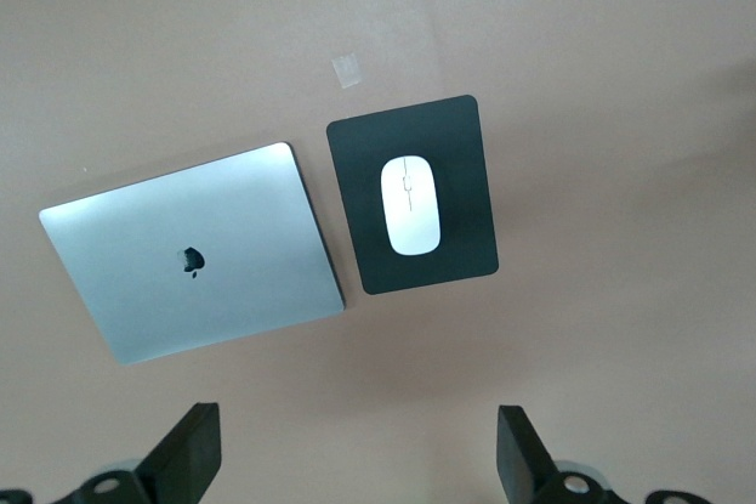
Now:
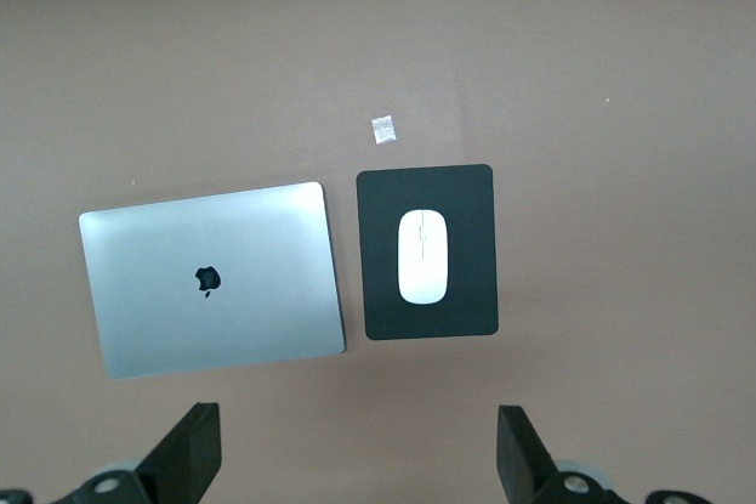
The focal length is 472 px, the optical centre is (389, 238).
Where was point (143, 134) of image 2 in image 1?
[80, 114]
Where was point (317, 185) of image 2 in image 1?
[284, 145]
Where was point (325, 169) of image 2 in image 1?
[290, 124]
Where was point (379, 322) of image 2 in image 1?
[375, 277]
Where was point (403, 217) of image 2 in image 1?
[384, 168]
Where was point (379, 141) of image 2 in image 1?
[344, 84]
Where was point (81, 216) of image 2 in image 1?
[41, 214]
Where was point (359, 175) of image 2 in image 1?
[329, 126]
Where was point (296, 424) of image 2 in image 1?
[310, 381]
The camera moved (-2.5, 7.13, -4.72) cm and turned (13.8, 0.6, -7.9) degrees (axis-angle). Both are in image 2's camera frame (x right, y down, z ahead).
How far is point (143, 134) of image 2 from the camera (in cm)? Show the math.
Same point in image 1: (80, 114)
Lens distortion: small
Without the rotation = (80, 114) rotated by (-13.8, -0.6, 7.9) degrees = (98, 190)
Shift in y = 190 − 134 = 56 px
Pixels from centre = 190 − 238 = -48 px
Depth = (focal length × move down − pixels from centre × move ahead) / shift = (472 × 7.13 − (-48) × (-4.72)) / 56 = (3365.36 − 226.56) / 56 = 3138.8 / 56 = 56.1 cm
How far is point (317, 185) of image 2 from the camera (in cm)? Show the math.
Same point in image 1: (284, 145)
Lens distortion: small
Without the rotation = (284, 145) rotated by (-13.8, -0.6, 7.9) degrees = (287, 246)
Shift in y = 246 − 185 = 61 px
Pixels from centre = 246 − 238 = 8 px
Depth = (focal length × move down − pixels from centre × move ahead) / shift = (472 × 7.13 − 8 × (-4.72)) / 61 = (3365.36 − (-37.76)) / 61 = 3403.12 / 61 = 55.8 cm
